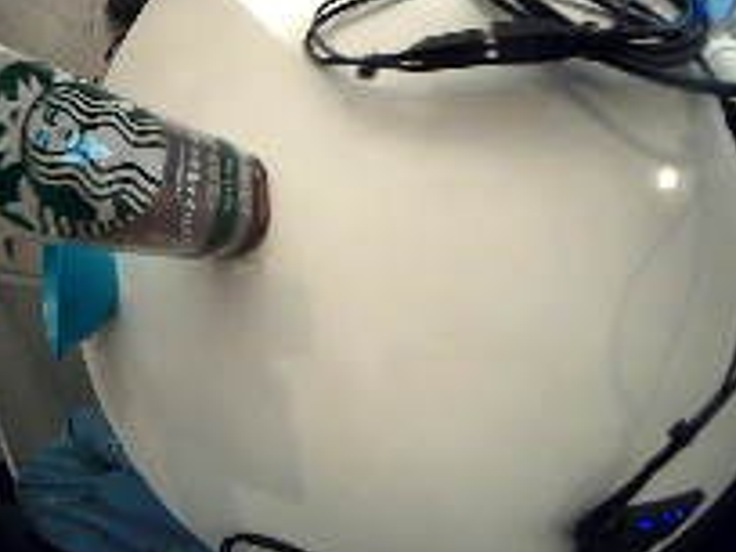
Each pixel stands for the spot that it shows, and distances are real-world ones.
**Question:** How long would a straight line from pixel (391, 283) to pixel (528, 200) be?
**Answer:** Approx. 6.6 cm

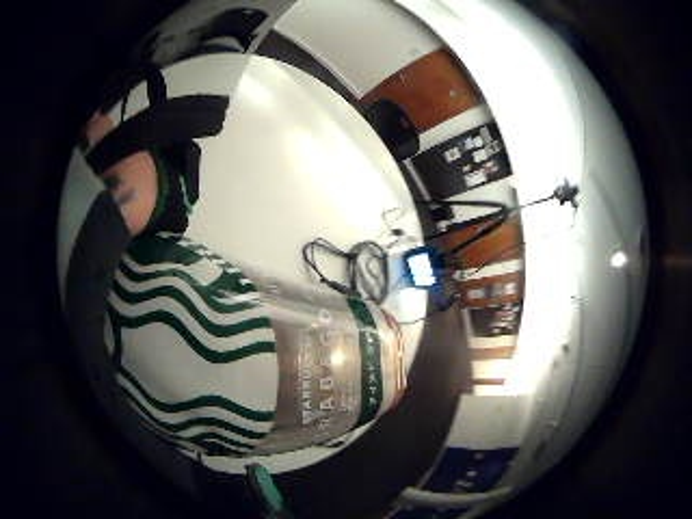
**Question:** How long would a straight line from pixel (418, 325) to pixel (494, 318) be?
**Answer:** Approx. 366.7 cm

